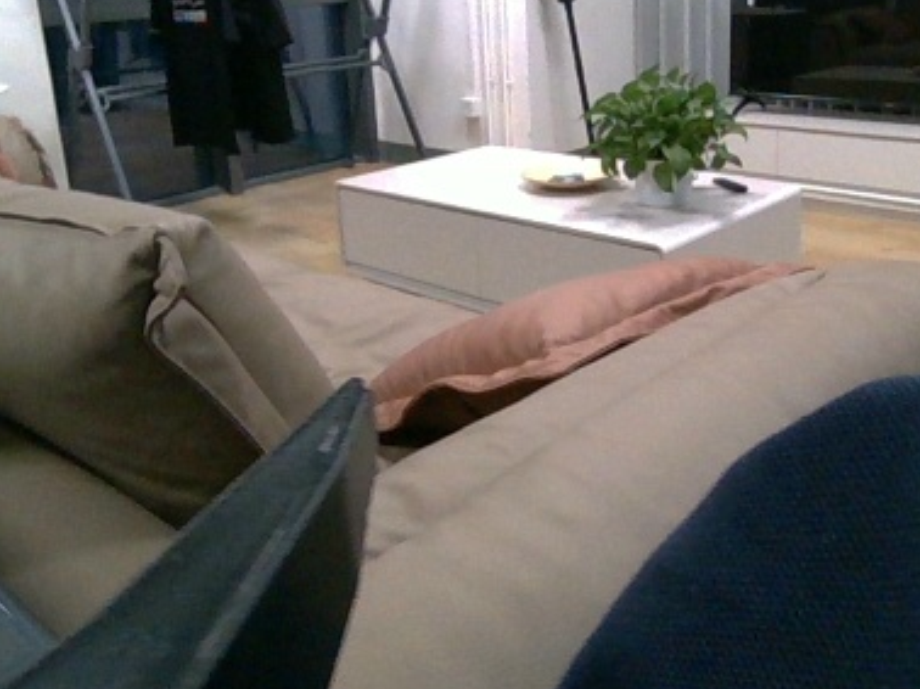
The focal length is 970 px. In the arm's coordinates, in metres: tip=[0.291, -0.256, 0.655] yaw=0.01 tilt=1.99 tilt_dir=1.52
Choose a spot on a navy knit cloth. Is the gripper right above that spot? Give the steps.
Navy knit cloth: at (838, 612)
Spot straight below the gripper: (654, 553)
Offset right in the image: about 0.015 m
Offset up in the image: about -0.016 m
Image right, in the arm's axes = (cos(yaw), sin(yaw)) = (cos(0.01), sin(0.01)) = (1.000, 0.010)
Image up, in the arm's axes = (-sin(yaw), cos(yaw)) = (-0.010, 1.000)
Move = offset right * image right + offset up * image up = 0.015 * (1.000, 0.010) + (-0.016) * (-0.010, 1.000) = (0.015, -0.016) m
Target = tip + move = (0.291, -0.256) + (0.015, -0.016) = (0.306, -0.272) m
Distance to move = sqrt(0.015^2 + (-0.016)^2) = 0.022 m
Lined up (within 0.02 m)? 0.022 >= 0.02, so no
